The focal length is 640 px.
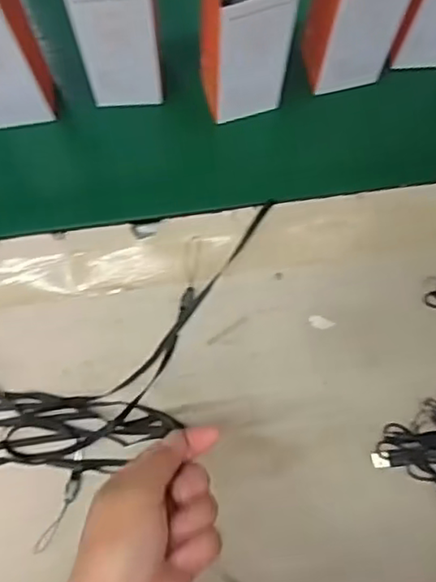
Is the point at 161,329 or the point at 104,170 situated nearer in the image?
the point at 161,329

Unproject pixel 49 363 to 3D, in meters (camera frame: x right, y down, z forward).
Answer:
(-0.148, 0.062, 0.555)

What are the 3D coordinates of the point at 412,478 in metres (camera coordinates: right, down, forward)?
(0.162, 0.156, 0.543)

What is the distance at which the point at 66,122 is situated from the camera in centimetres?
62.7

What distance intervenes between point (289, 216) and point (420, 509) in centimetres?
27.1

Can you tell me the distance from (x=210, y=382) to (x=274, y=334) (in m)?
0.071

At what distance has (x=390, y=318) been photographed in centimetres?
57.5

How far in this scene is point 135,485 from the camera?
36.3cm

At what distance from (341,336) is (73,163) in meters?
0.329

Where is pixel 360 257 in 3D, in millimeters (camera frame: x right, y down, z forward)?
(129, -31, 577)

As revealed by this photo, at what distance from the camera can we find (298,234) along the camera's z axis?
576mm

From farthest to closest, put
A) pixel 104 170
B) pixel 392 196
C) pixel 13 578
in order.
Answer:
1. pixel 104 170
2. pixel 392 196
3. pixel 13 578

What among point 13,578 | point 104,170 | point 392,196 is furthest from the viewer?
point 104,170

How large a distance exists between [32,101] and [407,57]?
1.169 ft

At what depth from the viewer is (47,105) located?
1.917 ft

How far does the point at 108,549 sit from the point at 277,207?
338 mm

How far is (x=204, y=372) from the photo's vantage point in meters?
0.561

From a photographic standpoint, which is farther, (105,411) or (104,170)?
(104,170)

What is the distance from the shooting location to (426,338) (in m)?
0.573

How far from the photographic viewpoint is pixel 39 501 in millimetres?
531

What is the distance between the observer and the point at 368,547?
536 millimetres

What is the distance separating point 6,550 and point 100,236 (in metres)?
0.273
